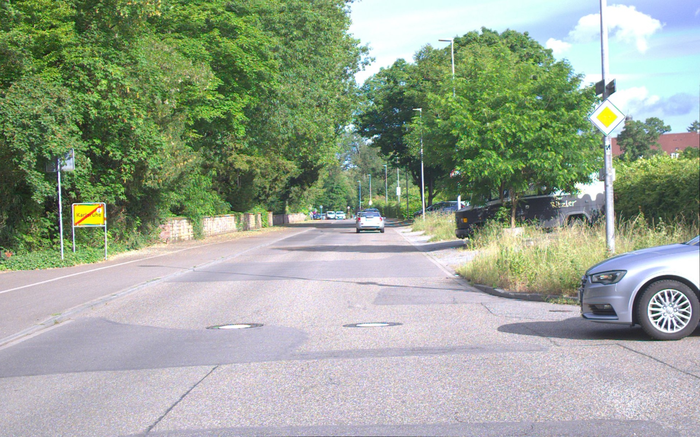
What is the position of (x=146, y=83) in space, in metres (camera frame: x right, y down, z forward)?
(-6.69, -4.31, 41.48)

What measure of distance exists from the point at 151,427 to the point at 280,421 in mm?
866

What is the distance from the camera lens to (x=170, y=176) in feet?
143

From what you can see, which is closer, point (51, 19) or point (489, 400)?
point (489, 400)

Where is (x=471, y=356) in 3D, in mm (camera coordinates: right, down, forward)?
(1189, 1351, 11946)

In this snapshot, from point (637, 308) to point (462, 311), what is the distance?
5.68 m

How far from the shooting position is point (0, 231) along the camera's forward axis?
3568cm

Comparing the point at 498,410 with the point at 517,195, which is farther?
the point at 517,195

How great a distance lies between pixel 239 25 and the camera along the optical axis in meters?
55.7

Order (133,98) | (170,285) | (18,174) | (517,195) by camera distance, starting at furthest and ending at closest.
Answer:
(517,195) > (133,98) > (18,174) > (170,285)

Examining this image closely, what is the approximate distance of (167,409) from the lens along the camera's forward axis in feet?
29.7

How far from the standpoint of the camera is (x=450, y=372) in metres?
10.6

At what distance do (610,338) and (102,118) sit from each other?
28.9 metres

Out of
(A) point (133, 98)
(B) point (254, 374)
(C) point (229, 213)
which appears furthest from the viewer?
(C) point (229, 213)

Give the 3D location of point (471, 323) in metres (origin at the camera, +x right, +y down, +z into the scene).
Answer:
(1.58, 1.39, 15.93)

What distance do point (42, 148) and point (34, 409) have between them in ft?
77.5

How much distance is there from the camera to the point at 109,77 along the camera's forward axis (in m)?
38.3

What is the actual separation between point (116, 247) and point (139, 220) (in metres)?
11.8

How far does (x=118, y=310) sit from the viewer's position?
20.1 meters

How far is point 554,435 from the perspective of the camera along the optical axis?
7618 mm

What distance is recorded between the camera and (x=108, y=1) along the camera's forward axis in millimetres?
42487

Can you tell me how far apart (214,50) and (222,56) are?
18.5 inches

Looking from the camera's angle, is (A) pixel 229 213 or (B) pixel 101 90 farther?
(A) pixel 229 213
